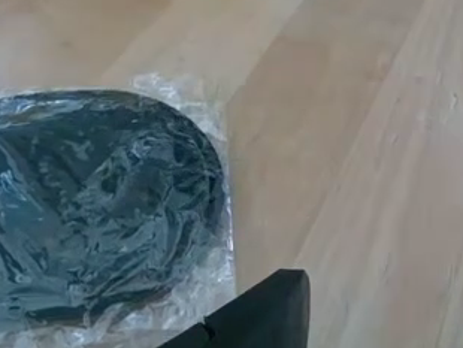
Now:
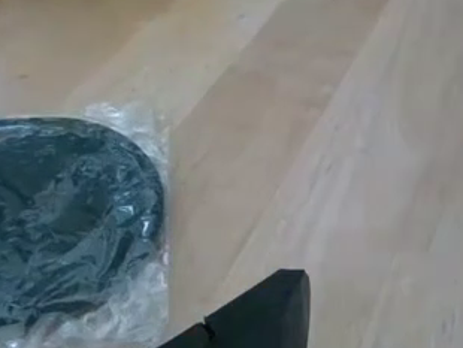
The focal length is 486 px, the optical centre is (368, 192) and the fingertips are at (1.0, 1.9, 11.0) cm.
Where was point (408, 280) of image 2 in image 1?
out of view
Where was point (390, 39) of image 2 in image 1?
[447, 4]
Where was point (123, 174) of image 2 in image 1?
[179, 151]
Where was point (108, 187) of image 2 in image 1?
[166, 166]
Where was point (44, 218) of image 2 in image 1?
[102, 201]
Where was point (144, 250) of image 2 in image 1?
[207, 234]
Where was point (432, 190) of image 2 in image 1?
out of view
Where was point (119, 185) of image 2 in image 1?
[177, 164]
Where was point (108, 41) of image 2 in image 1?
[149, 5]
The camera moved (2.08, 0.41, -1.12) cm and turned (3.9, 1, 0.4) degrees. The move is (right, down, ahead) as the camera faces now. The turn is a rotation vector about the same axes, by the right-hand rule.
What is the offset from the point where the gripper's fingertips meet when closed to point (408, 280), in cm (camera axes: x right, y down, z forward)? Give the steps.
Match in image 1: out of view, so can't triangulate
Depth ≈ 16.2 cm
Right of the camera = (x − centre x) × depth / focal length = (408 − 368) × 16.2 / 486 = 1.3 cm
Down from the camera = (y − centre y) × depth / focal length = (280 − 192) × 16.2 / 486 = 2.9 cm
Offset = (right, down, depth) − fingertips = (1.3, 2.9, 16.2) − (1.0, 1.9, 11.0) = (0.3, 1.0, 5.2) cm
Between the fingers? no
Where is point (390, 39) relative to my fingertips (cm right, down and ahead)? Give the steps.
Match in image 1: (447, 4)
Lens distortion: small
Corrected for the turn = (447, 4) rotated by (-3.9, -1, -0.4) degrees = (435, 41)
Shift in x = 435 − 390 = 45 px
Pixels from centre = 435 − 368 = 67 px
Depth = (focal length × move right − pixels from centre × move ahead) / shift = (486 × 2.08 − 67 × (-1.12)) / 45 = (1010.88 − (-75.04)) / 45 = 1085.92 / 45 = 24.1 cm
Right of the camera = (x − centre x) × depth / focal length = (390 − 368) × 24.1 / 486 = 1.1 cm
Down from the camera = (y − centre y) × depth / focal length = (39 − 192) × 24.1 / 486 = -7.6 cm
Offset = (right, down, depth) − fingertips = (1.1, -7.6, 24.1) − (1.0, 1.9, 11.0) = (0.1, -9.5, 13.1) cm
Between the fingers? no
